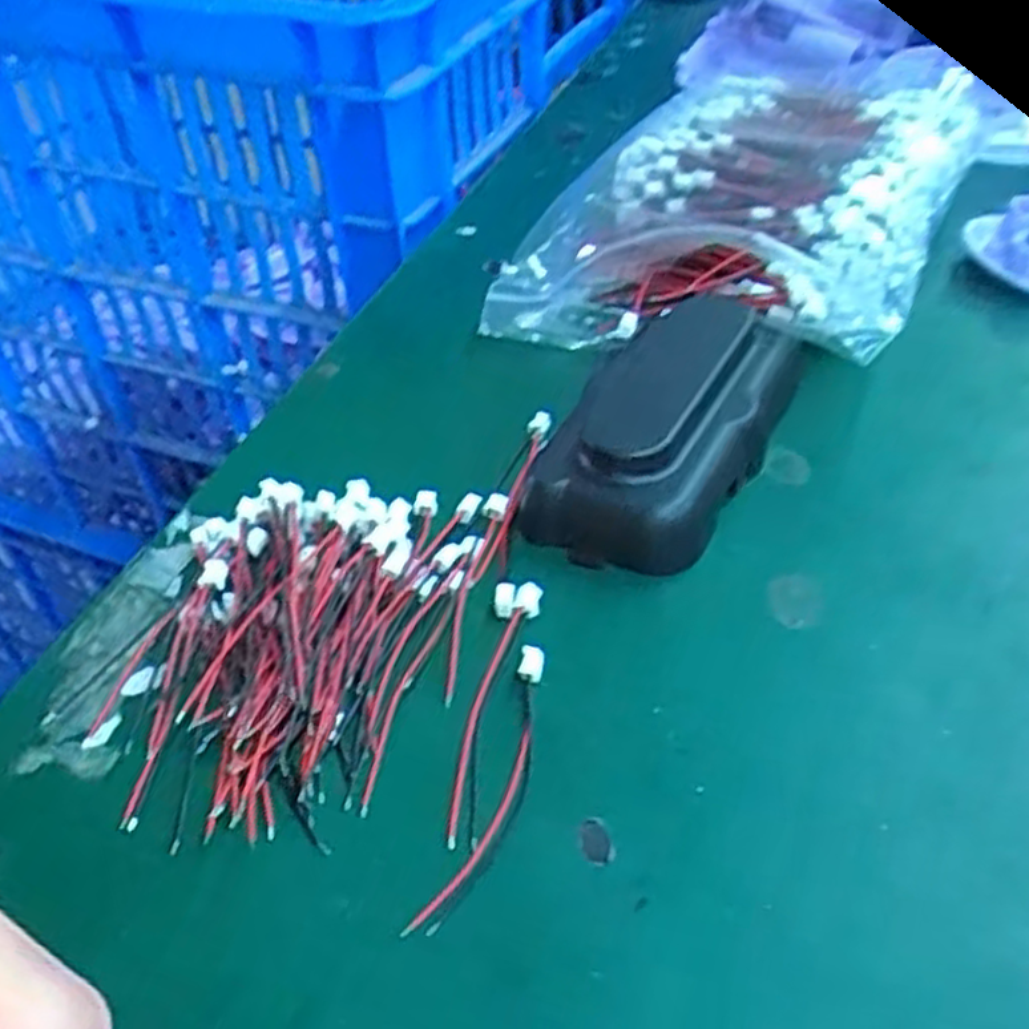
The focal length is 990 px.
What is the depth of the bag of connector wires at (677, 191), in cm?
35.2
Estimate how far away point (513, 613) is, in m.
0.223
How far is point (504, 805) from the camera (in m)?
0.207
